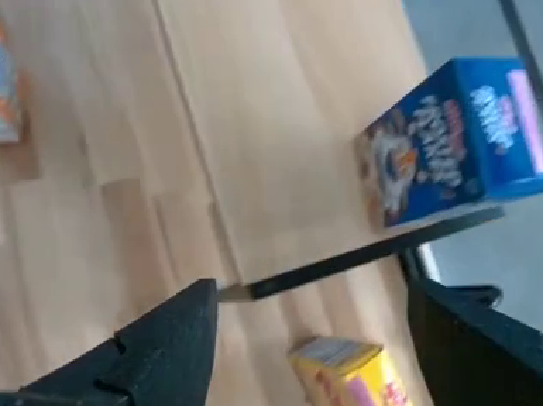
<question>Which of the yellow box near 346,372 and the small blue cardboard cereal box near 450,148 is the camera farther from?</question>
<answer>The farther one is the yellow box.</answer>
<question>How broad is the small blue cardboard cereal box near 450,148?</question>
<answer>That'd be about 7.3 cm.</answer>
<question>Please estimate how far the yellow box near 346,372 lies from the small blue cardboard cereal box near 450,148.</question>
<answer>18.3 cm or so.</answer>
